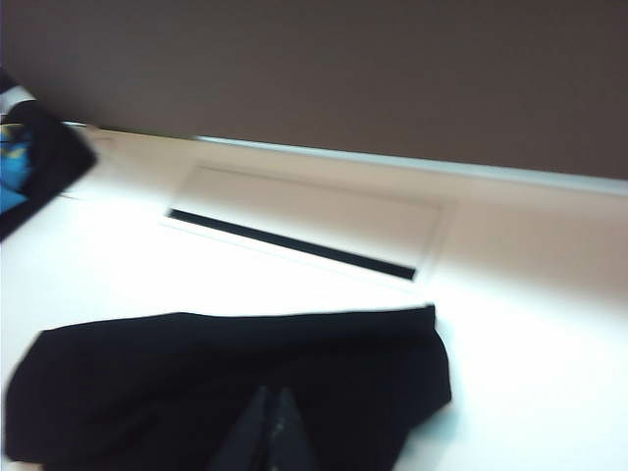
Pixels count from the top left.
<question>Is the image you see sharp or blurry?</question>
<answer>Blurry</answer>
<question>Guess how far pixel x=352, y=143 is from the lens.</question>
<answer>Depth: 20.9 inches.</answer>
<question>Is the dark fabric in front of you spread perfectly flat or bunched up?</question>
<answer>Bunched up</answer>
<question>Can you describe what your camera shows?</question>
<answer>A blurry view of a crumpled black cloth-like item on a bright white surface, with a pale rectangular shape with a black strip behind it, another dark item with some blue at the left, and a brownish-grey area across the top.</answer>
